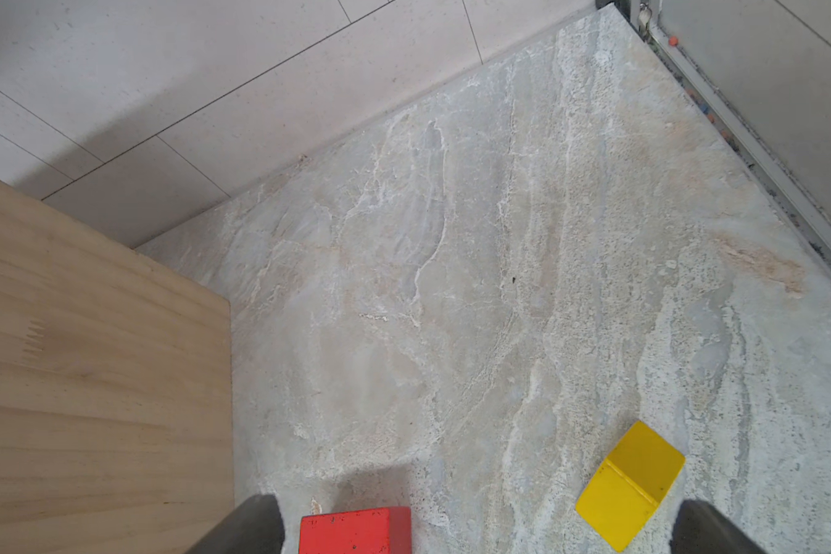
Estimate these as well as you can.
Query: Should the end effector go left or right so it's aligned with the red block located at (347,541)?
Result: left
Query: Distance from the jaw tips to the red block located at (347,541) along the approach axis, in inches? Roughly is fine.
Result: roughly 3 inches
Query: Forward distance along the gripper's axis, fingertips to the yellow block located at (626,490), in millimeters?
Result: roughly 77 millimeters
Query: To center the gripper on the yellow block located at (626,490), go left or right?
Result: right
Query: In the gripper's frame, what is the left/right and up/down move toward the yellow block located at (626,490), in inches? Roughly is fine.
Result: right 3 inches / down 4 inches
